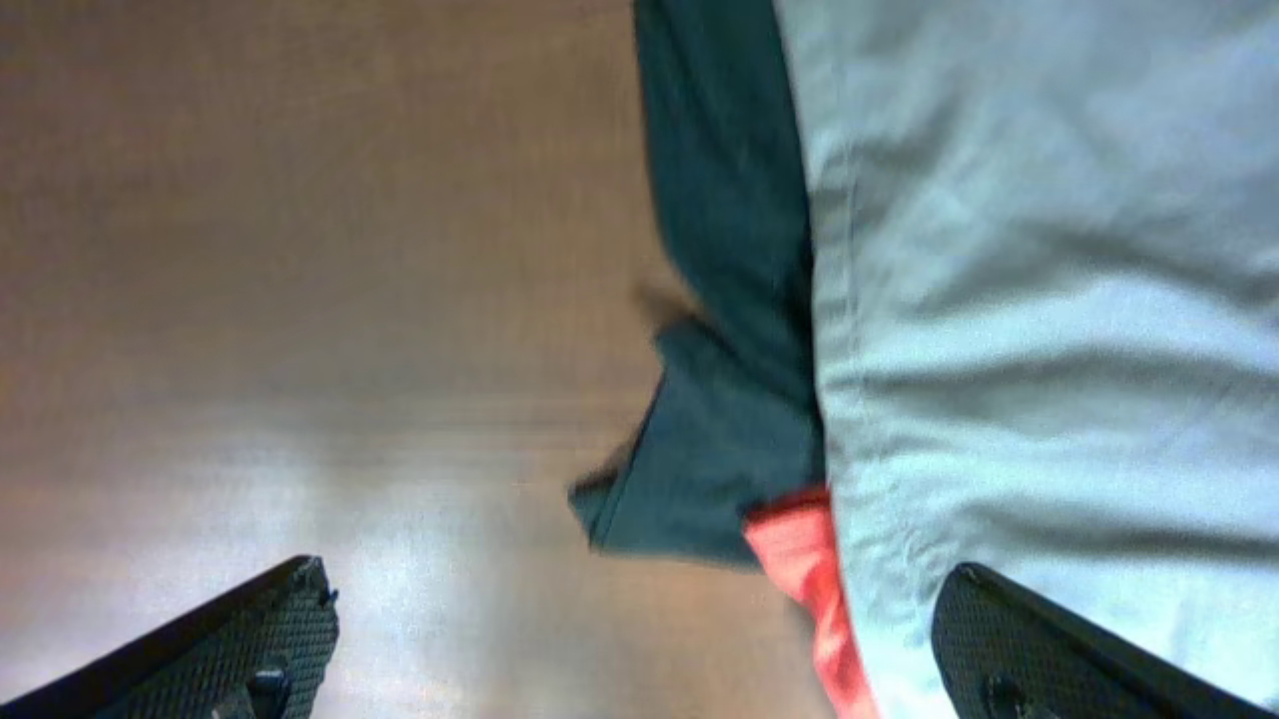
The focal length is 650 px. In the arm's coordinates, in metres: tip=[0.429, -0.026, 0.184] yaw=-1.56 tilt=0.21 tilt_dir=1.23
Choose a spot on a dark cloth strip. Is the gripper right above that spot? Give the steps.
Dark cloth strip: pixel (720, 300)
Going straight down, the gripper lands at: (726, 284)
Offset right in the image ≈ -0.002 m
Offset up in the image ≈ -0.007 m
Image right, in the arm's axes = (cos(yaw), sin(yaw)) = (cos(-1.56), sin(-1.56)) = (0.011, -1.000)
Image up, in the arm's axes = (-sin(yaw), cos(yaw)) = (1.000, 0.011)
Move = offset right × image right + offset up × image up = -0.002 × (0.011, -1.000) + (-0.007) × (1.000, 0.011) = (-0.007, 0.002) m
Target = tip + move = (0.429, -0.026) + (-0.007, 0.002) = (0.422, -0.024) m
Distance to move = √((-0.007)² + 0.002²) = 0.007 m
Lined up (within 0.02 m)? 0.007 < 0.02, so yes
